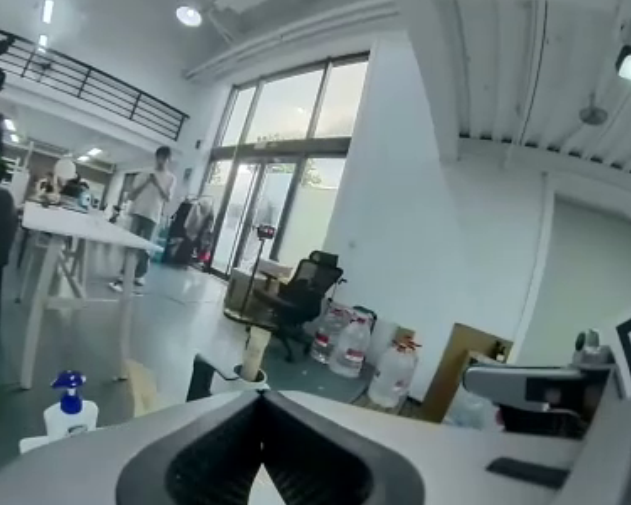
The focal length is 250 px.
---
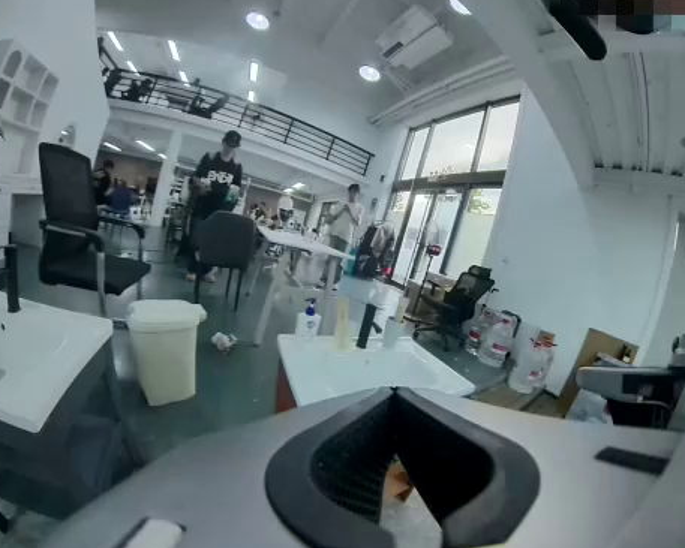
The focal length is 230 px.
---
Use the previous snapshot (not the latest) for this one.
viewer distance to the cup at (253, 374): 0.53m
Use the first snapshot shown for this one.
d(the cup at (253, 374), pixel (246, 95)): 6.02m
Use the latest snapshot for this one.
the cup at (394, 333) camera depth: 0.87m
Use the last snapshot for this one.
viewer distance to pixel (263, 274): 3.32m
